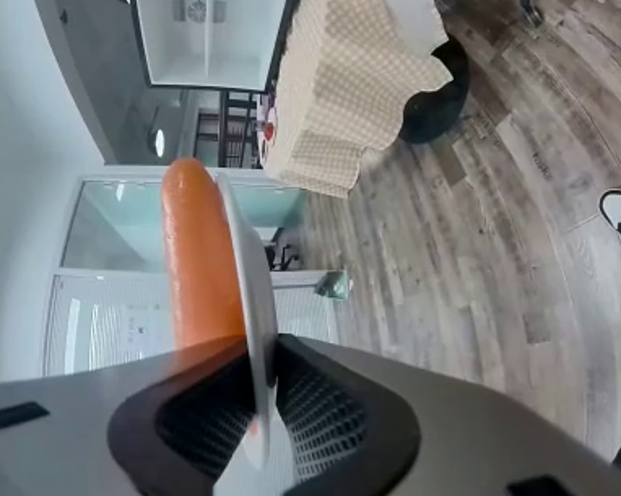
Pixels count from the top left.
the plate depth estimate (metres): 0.10
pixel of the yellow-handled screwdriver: not in the image
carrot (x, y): (x=199, y=257)
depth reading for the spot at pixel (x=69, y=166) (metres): 1.64
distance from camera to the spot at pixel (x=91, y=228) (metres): 1.85
